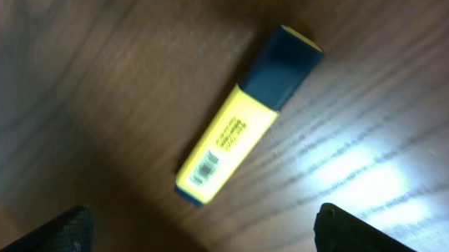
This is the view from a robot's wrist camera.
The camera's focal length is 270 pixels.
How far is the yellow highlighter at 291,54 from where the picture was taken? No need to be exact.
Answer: Approximately 116 millimeters.
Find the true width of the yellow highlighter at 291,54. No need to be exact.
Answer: Approximately 25 millimeters.
